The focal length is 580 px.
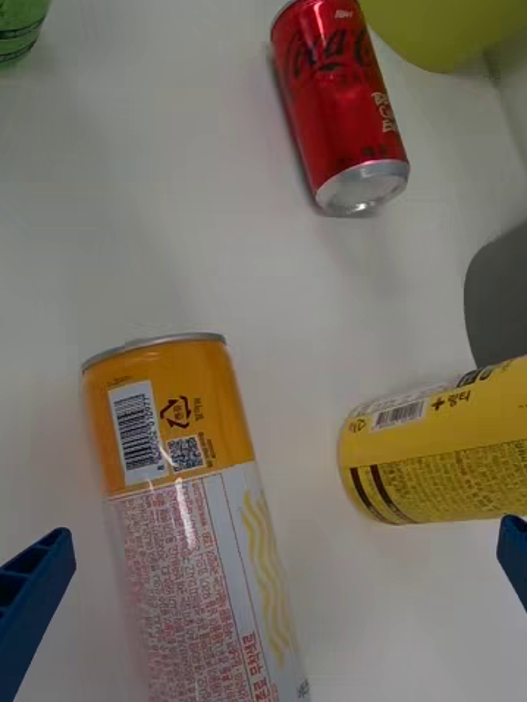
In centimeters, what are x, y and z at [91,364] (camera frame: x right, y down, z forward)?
(-5.6, 0.5, 19.1)

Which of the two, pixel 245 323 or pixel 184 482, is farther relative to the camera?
pixel 245 323

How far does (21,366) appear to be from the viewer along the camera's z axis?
207 millimetres

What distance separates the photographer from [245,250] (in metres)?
0.283

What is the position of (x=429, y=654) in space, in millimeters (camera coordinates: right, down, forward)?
(83, 152, 279)

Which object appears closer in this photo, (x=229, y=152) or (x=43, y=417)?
(x=43, y=417)

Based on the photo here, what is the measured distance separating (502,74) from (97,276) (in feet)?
1.467

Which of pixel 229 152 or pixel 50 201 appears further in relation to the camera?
pixel 229 152

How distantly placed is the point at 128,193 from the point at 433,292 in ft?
0.670

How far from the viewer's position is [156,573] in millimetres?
172

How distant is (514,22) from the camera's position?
409mm

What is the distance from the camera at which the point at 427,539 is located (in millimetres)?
300

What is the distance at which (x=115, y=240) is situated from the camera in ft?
0.799

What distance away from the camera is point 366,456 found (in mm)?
260

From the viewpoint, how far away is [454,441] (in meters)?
0.222

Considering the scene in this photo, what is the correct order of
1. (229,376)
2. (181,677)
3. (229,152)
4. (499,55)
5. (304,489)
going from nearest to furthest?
(181,677) → (229,376) → (304,489) → (229,152) → (499,55)

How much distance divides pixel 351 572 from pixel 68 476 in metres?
0.139

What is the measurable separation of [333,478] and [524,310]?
162mm

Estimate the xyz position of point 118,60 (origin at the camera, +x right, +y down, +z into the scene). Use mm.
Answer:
(-67, -133, 271)

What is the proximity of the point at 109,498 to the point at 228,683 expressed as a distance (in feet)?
0.219

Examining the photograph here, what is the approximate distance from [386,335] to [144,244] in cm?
14.8

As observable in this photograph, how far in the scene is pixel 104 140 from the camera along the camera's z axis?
0.255m

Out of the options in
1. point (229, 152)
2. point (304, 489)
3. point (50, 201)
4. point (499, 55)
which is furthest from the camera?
point (499, 55)
